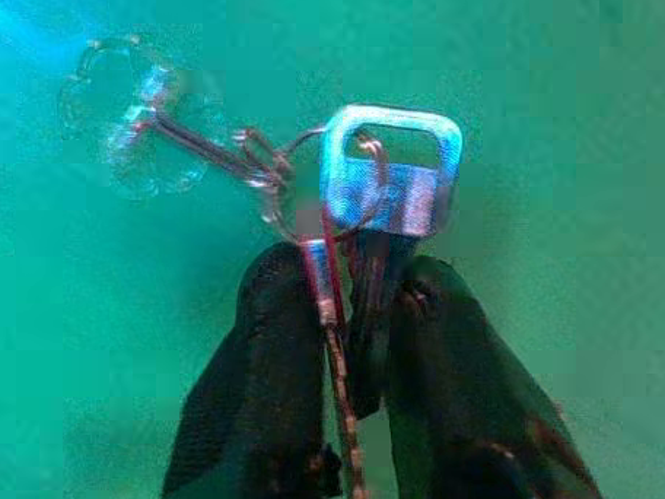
- the point at x=59, y=121 depth from viewpoint: 0.094 m
- the point at x=626, y=221 depth: 0.128 m
- viewer distance to the point at x=226, y=345: 0.078 m
